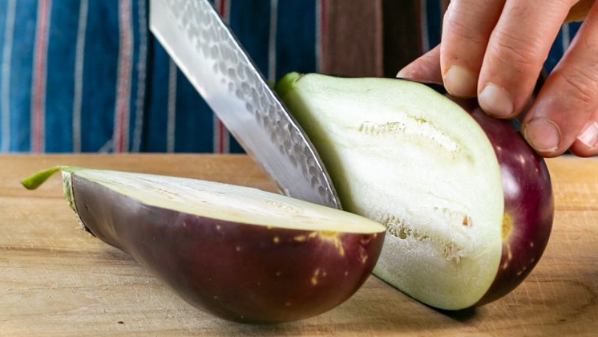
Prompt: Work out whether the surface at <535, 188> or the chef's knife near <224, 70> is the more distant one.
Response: The chef's knife near <224, 70> lies farther out.

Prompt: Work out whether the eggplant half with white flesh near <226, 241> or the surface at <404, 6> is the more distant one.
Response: The surface at <404, 6> lies farther out.

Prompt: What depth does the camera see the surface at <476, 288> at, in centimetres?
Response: Around 82.8 centimetres.

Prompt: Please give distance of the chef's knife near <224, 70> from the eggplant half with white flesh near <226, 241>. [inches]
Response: The distance is about 8.4 inches.

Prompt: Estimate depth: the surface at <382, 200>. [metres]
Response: Roughly 0.866 metres.

